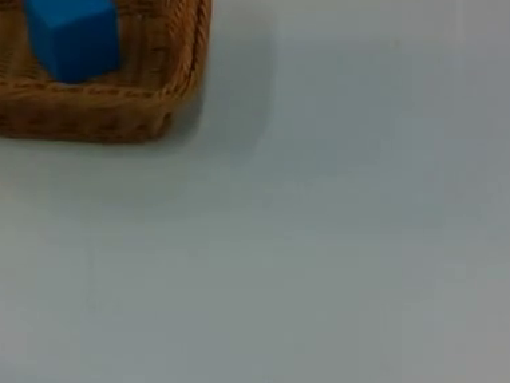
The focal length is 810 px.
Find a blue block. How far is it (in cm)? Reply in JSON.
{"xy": [72, 18], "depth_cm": 55.3}
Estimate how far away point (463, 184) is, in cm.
54.7
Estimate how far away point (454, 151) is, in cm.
56.8
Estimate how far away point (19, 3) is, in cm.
65.8
